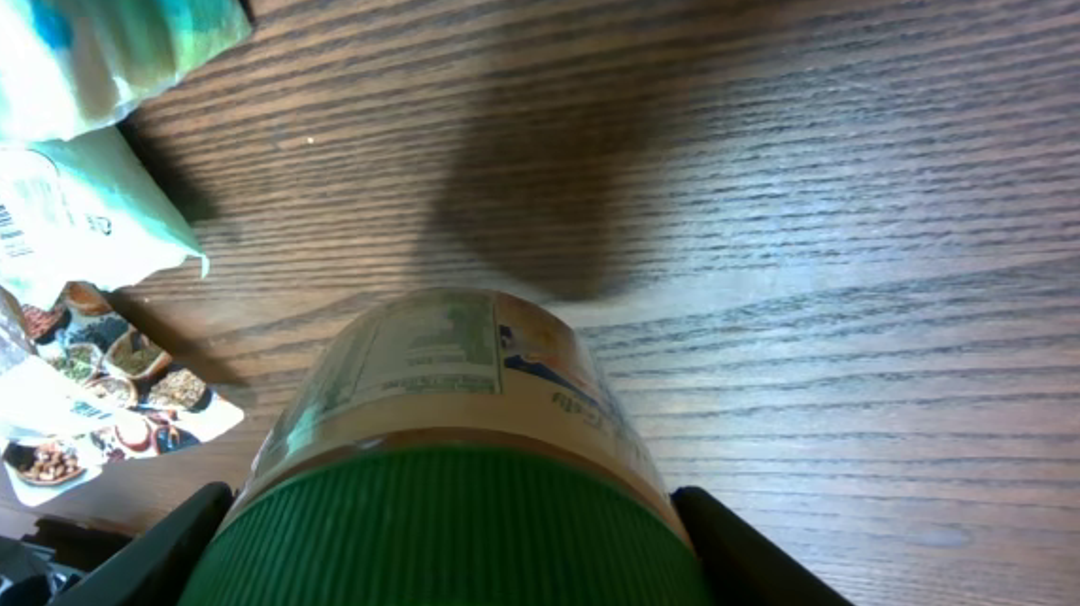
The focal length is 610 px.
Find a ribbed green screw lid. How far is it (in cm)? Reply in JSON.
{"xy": [450, 538], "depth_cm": 6.0}
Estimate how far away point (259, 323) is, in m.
0.200
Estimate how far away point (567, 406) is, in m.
0.084
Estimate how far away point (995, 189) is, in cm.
10.2
